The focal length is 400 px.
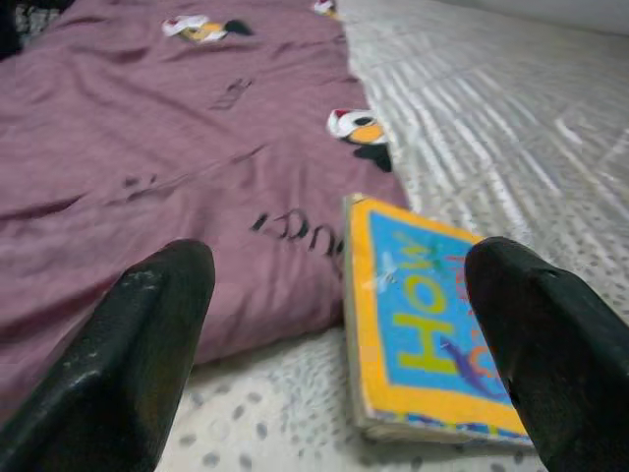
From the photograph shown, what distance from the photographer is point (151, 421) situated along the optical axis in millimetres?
67

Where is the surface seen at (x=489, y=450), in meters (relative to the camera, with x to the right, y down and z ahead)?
(0.096, 0.120, 0.223)

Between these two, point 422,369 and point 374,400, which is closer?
point 374,400

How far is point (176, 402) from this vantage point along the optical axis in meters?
0.078

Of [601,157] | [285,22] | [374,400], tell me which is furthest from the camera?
[285,22]

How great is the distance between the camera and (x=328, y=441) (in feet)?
0.698

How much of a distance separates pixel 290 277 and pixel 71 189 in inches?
7.42

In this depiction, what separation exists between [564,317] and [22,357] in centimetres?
20.5

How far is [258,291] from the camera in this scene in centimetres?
22.1

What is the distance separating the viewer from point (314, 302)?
0.783ft

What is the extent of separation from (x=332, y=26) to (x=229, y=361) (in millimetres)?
674

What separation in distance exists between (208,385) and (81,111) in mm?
318

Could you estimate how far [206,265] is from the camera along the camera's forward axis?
0.098 m

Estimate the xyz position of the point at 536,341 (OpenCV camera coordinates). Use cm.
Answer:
(3.9, 1.9, 7.2)

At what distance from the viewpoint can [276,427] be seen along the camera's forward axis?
0.214m

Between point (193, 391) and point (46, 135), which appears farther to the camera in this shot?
point (46, 135)

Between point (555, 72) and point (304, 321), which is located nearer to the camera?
point (304, 321)

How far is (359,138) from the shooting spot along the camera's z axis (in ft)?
1.456

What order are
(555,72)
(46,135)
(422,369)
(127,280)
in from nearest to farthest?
(127,280), (422,369), (46,135), (555,72)

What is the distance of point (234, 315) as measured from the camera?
21.0cm

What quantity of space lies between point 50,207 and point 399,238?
0.238m

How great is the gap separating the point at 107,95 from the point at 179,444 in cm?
37.2

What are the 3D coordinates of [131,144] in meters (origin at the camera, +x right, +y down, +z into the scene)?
(-0.171, -0.084, 0.365)
